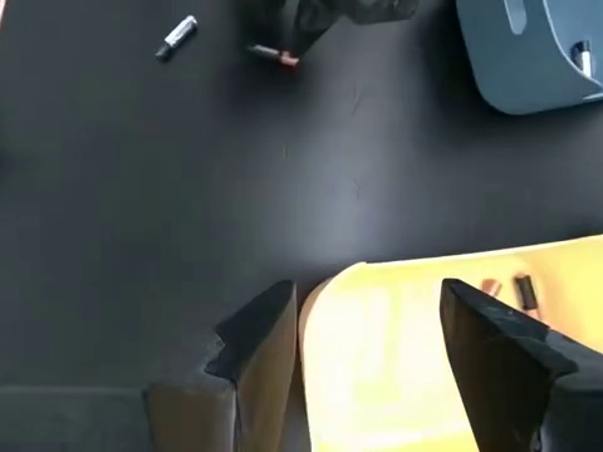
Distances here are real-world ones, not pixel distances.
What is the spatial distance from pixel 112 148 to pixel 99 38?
9.6 centimetres

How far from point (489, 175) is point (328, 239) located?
0.17 m

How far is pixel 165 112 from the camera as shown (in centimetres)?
34.2

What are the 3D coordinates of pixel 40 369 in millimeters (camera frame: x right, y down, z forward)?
(-187, 104, 302)

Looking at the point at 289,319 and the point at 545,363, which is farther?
the point at 289,319

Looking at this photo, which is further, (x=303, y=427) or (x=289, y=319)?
(x=303, y=427)

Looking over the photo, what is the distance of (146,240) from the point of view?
32.3cm

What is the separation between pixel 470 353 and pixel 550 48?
0.988 ft

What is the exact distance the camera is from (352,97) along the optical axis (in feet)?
1.21

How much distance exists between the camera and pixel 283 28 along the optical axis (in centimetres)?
36.3

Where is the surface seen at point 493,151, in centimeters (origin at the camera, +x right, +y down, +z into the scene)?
(18.9, -7.4, 39.1)

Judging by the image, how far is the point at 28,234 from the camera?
0.31m

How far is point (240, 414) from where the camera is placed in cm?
6.2

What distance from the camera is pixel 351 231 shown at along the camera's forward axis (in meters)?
0.35

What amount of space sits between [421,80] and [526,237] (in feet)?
0.61

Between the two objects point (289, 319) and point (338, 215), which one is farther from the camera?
point (338, 215)

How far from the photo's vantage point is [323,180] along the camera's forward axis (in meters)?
0.36
